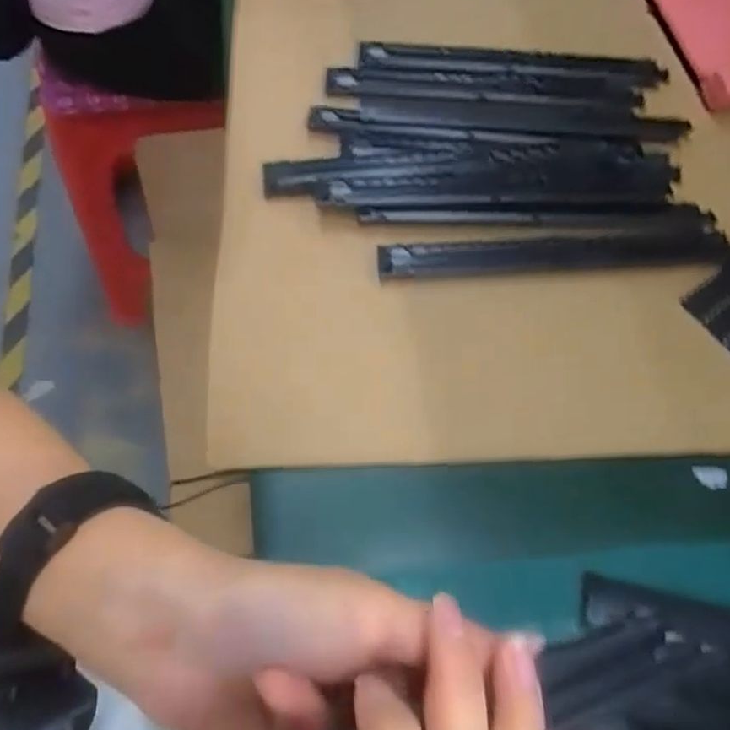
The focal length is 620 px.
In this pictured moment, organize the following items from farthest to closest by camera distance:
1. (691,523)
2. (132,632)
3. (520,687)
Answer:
1. (691,523)
2. (132,632)
3. (520,687)

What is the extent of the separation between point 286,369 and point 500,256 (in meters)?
0.156

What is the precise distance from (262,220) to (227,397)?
4.66 inches

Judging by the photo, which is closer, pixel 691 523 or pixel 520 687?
pixel 520 687

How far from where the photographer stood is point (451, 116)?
0.459m

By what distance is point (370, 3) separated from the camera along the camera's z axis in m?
0.589

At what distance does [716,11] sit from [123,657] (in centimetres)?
65.9

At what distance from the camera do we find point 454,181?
422mm

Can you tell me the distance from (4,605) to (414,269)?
0.280 meters

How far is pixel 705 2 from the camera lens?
0.552 meters

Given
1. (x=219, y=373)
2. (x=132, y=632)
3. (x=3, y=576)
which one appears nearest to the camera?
(x=132, y=632)

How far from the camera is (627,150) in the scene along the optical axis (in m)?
0.442

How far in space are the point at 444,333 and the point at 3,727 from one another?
29.6 cm

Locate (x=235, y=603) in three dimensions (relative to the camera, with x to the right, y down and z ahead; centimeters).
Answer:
(-3.6, 6.7, 17.3)

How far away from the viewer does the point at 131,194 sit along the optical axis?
102.9cm

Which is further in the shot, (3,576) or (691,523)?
(691,523)

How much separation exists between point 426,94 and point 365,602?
407mm

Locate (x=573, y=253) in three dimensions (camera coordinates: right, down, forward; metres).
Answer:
(0.136, -0.072, 0.406)

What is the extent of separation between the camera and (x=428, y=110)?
46.4cm

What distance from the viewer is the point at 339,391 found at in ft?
1.353

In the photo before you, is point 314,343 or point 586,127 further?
point 586,127

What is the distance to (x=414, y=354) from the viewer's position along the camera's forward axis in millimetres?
406

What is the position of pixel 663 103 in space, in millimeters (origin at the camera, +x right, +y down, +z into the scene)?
(225, -196, 471)
